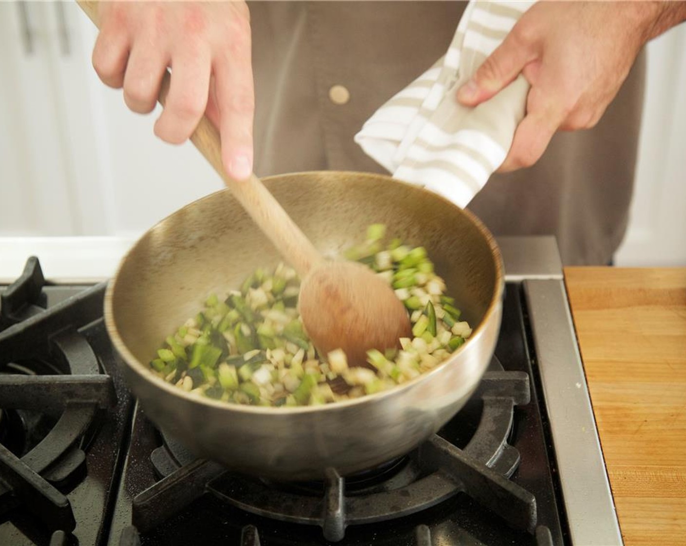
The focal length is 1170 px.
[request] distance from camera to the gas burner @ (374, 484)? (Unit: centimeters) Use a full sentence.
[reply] In this image, the depth of the gas burner @ (374, 484) is roughly 75 cm.
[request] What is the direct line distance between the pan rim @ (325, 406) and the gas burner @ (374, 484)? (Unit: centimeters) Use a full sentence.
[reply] Taking depth into account, the pan rim @ (325, 406) and the gas burner @ (374, 484) are 13 cm apart.
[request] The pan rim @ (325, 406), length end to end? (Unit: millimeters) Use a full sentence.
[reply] A ruler laid along the pan rim @ (325, 406) would read about 228 mm.
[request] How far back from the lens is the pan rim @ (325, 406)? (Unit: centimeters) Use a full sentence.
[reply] The pan rim @ (325, 406) appears at a camera distance of 65 cm.
